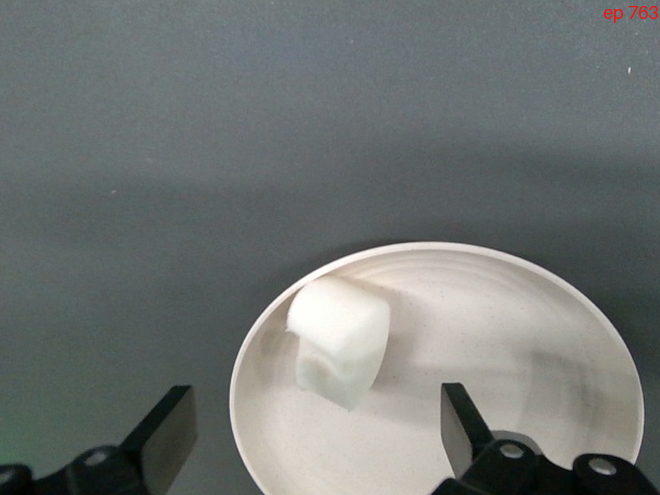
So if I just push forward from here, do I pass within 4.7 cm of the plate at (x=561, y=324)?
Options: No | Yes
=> No
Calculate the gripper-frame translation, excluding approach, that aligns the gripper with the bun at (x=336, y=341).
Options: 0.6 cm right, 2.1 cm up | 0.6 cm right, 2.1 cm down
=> 0.6 cm right, 2.1 cm up
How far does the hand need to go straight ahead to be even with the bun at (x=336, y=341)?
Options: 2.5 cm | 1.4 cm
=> 2.5 cm
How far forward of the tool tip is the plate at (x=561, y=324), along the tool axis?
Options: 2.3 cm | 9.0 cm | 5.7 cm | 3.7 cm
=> 3.7 cm
